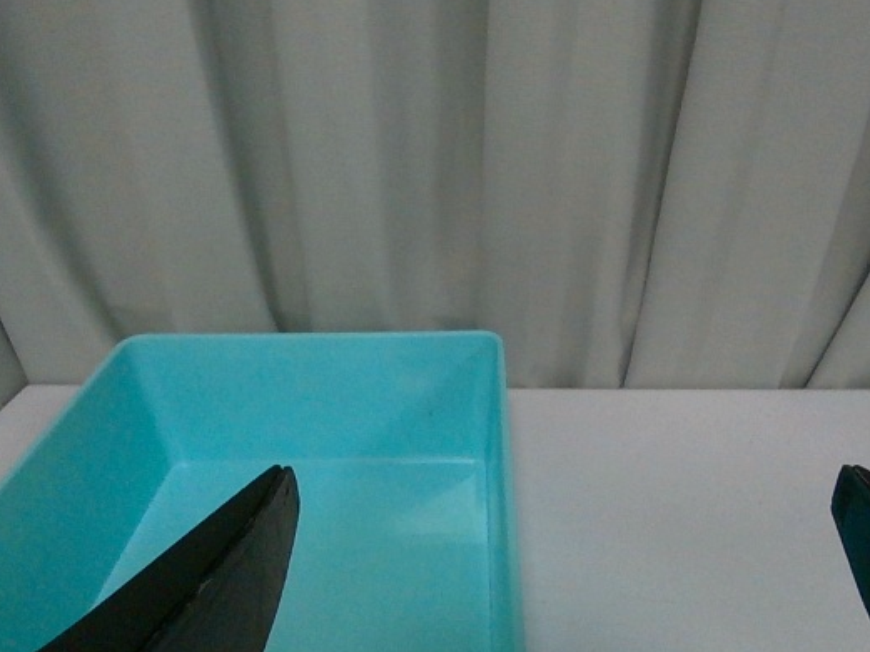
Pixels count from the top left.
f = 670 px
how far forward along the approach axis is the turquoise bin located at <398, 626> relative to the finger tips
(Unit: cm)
15.4cm

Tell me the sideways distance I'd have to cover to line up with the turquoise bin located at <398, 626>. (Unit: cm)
6.1cm to the left

